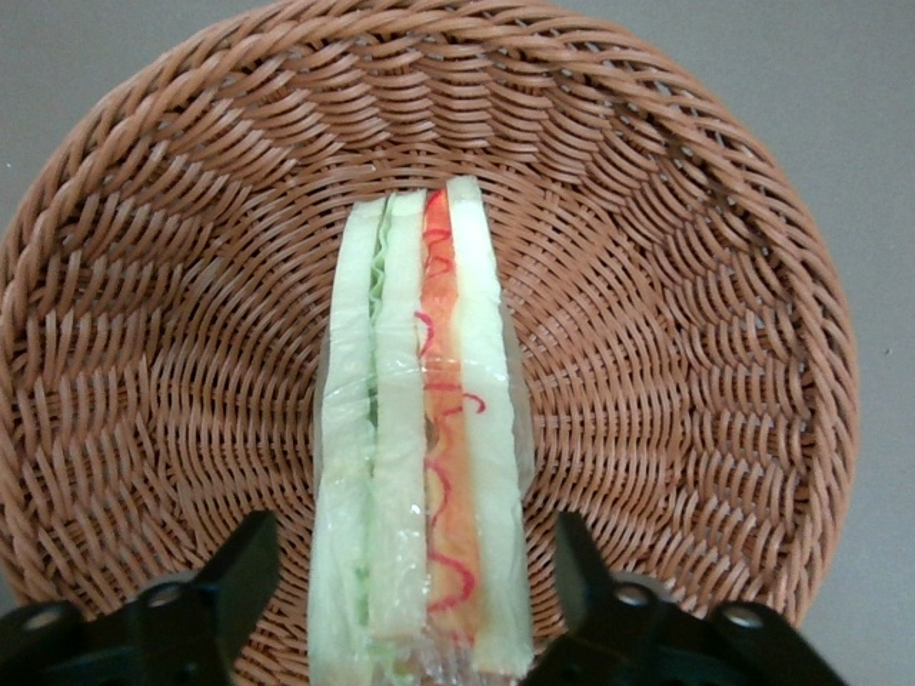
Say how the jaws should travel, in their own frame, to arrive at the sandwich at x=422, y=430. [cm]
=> You'd move 0.3 cm right, 3.7 cm up and 2.4 cm back.
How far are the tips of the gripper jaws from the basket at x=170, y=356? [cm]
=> Approximately 12.7 cm.
